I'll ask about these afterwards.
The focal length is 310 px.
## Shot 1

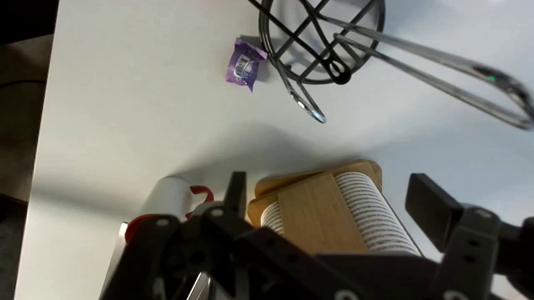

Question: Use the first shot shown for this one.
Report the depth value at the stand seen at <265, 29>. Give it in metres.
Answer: 0.410 m.

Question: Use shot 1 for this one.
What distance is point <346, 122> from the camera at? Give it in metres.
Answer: 0.484 m.

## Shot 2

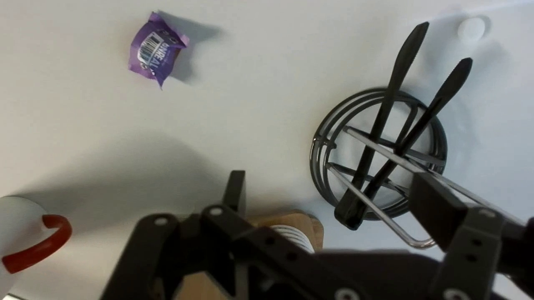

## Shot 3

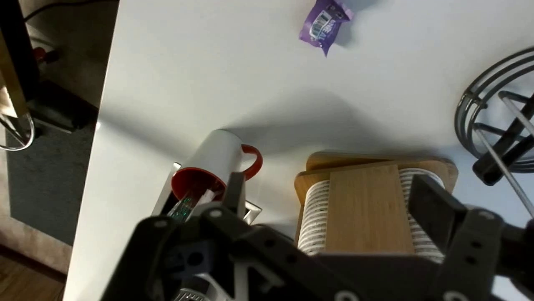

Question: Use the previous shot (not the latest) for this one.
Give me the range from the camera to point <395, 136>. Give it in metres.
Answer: 0.381 m.

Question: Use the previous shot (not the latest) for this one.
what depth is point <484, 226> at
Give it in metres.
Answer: 0.107 m.

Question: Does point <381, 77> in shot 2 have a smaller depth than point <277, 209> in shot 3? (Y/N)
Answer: Y.

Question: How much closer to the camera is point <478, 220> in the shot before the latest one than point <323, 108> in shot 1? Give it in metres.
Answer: 0.359 m.

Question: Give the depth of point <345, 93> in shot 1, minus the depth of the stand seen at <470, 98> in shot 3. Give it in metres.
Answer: 0.091 m.

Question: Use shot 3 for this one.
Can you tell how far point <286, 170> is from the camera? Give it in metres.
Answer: 0.519 m.

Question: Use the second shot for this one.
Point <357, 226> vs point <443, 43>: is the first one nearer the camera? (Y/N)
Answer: Y.

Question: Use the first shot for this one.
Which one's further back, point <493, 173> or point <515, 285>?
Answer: Point <493, 173>.

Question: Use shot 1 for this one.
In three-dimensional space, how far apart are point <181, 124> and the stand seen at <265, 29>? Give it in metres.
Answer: 0.186 m.

